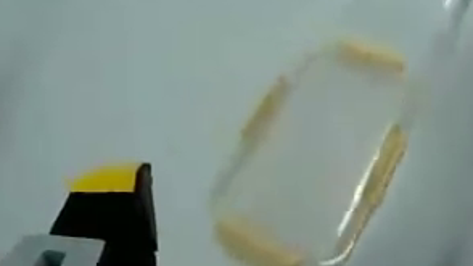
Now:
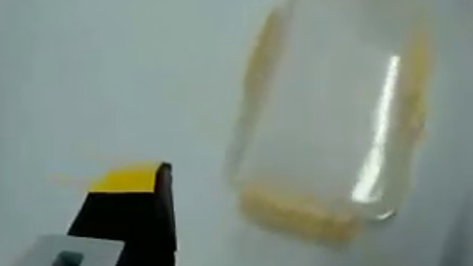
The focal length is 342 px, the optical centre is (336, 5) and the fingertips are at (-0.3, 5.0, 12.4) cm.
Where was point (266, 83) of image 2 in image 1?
[262, 137]
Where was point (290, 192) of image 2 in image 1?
[260, 231]
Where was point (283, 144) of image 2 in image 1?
[265, 191]
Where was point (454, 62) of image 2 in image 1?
[427, 158]
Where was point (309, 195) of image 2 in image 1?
[274, 235]
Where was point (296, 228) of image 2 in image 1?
[255, 259]
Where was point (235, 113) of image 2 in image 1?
[230, 154]
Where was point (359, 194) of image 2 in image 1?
[319, 243]
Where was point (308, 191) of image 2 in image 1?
[274, 232]
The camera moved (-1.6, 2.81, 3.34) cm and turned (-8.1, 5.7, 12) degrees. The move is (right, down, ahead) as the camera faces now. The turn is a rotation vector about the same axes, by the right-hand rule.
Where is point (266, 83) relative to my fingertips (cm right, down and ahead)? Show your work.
Same point in image 1: (262, 137)
Lens distortion: too large to triangulate
Depth by eye ≈ 22.3 cm
Right of the camera ≈ -4.8 cm
Down from the camera ≈ 5.2 cm
Offset = (right, down, depth) - fingertips = (-4.8, 5.2, 22.3) - (-0.3, 5.0, 12.4) = (-4.5, 0.2, 9.9) cm
Between the fingers? no
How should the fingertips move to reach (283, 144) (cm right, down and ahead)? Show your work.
Same point in image 1: (265, 191)
Lens distortion: too large to triangulate
Depth by eye ≈ 19.7 cm
Right of the camera ≈ -3.3 cm
Down from the camera ≈ 8.6 cm
Offset = (right, down, depth) - fingertips = (-3.3, 8.6, 19.7) - (-0.3, 5.0, 12.4) = (-3.0, 3.6, 7.3) cm
Between the fingers? no
